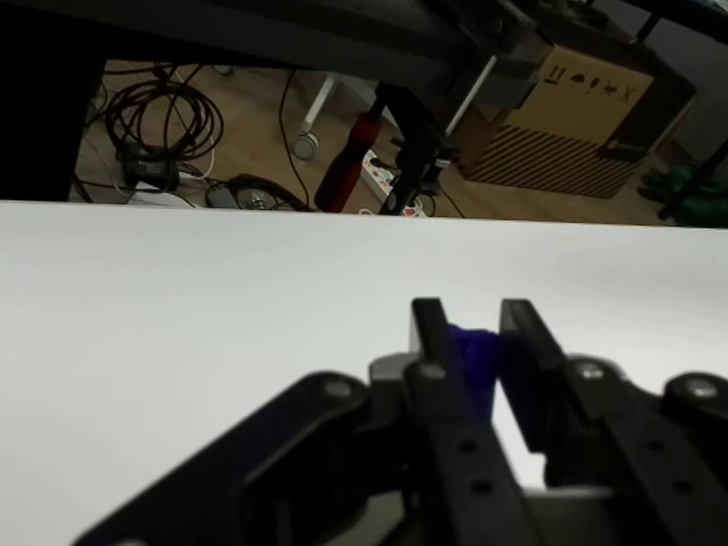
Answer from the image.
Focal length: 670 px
**Check the photo: how much farther is the spot at pixel (659, 217) than the blue marker at (477, 357) in cm? Leave out the unit.**
258.0

**Check the photo: how much farther is the spot at pixel (594, 202) than the spot at pixel (18, 398) in cm? Leave out the unit.**
232.5

**Check the photo: how much farther is the spot at pixel (472, 283) than the spot at pixel (272, 442) in cm? Leave out the unit.**
31.3

**Check the photo: how much farther is the spot at pixel (47, 455) than the spot at pixel (395, 406) in cm? Leave out the unit.**
10.3

**What distance separates the spot at pixel (47, 455) from the blue marker at (477, 357) in cm? Leave out the unit.**
15.5

